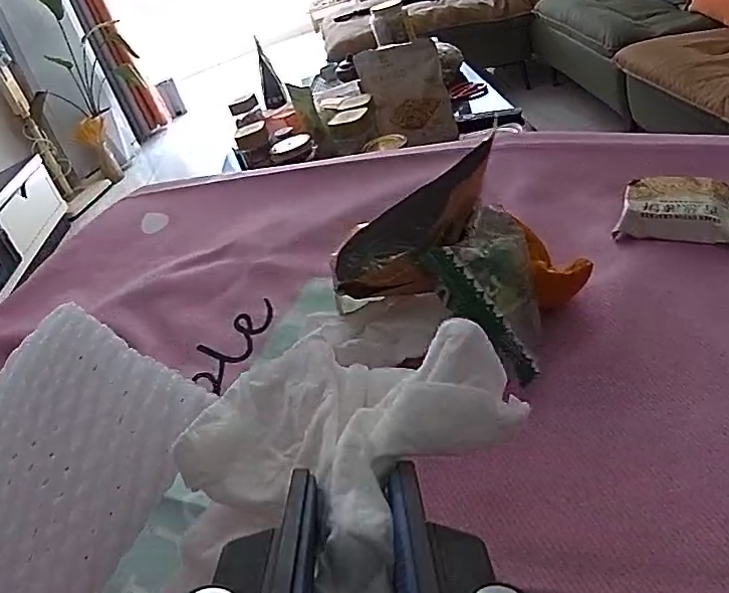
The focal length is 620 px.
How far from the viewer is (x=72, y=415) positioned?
17.1 cm

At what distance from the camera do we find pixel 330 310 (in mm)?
286

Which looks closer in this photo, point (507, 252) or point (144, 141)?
point (507, 252)

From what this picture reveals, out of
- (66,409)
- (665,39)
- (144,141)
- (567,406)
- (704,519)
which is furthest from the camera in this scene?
(144,141)

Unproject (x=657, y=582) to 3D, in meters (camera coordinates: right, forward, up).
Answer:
(0.079, 0.139, -0.075)

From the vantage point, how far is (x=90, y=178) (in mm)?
3170

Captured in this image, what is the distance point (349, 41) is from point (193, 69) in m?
2.701

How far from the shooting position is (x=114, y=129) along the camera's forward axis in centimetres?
322.8

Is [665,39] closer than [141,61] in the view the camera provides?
Yes

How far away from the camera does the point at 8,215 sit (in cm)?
230.8

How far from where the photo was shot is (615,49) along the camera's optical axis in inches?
58.79

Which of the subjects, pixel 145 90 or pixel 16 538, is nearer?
pixel 16 538

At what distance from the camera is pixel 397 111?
1113 mm

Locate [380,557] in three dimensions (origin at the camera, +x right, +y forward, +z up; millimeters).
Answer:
(3, 102, -46)

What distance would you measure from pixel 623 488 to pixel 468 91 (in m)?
1.279

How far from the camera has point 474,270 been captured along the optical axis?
21.7 centimetres

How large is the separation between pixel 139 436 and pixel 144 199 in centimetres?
36.1

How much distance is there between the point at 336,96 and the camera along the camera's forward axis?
50.20 inches

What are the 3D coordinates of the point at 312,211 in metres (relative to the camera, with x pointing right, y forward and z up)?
(-0.031, 0.369, 0.051)

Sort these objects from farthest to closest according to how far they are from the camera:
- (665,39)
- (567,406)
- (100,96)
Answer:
(100,96) > (665,39) > (567,406)

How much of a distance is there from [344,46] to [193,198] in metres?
1.873

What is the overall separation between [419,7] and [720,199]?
2247 millimetres

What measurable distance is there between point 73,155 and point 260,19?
216.0 cm
